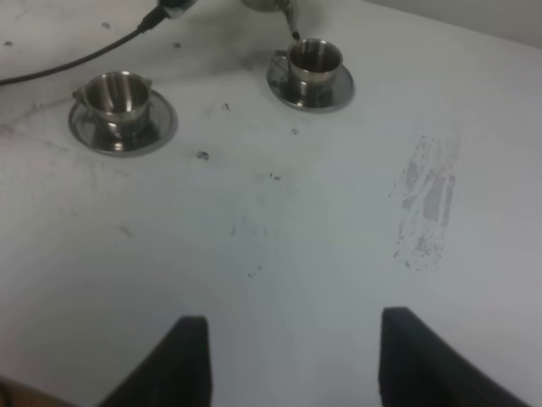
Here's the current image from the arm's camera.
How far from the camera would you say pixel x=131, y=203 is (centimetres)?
approx. 43.5 cm
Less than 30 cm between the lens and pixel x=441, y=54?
no
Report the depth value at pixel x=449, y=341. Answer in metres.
approx. 0.390 m
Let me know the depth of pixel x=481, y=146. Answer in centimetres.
approx. 52.7 cm
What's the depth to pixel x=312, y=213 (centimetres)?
approx. 44.9 cm
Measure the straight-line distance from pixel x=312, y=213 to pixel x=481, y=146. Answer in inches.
approx. 8.1 in
